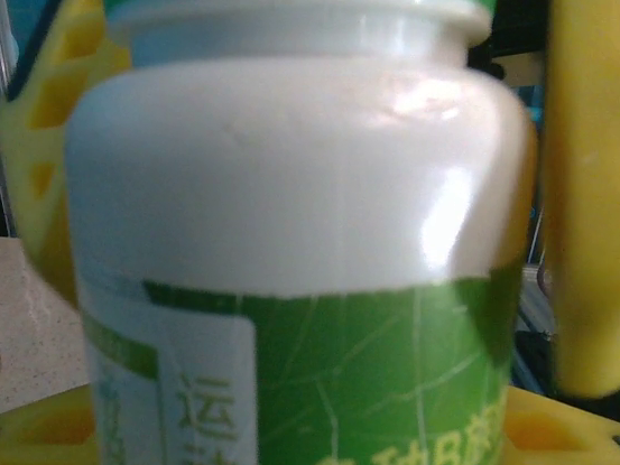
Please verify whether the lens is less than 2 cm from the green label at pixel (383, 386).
No.
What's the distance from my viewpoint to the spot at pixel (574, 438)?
6.4 cm.
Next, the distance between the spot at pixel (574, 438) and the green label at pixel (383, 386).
3.9 cm.
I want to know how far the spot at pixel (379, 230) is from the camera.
4.2 cm.
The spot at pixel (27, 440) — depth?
6.0 cm.
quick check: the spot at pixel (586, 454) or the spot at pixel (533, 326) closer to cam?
The spot at pixel (586, 454).
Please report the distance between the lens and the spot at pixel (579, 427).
6.7 cm.
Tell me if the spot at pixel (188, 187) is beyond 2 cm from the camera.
Yes.
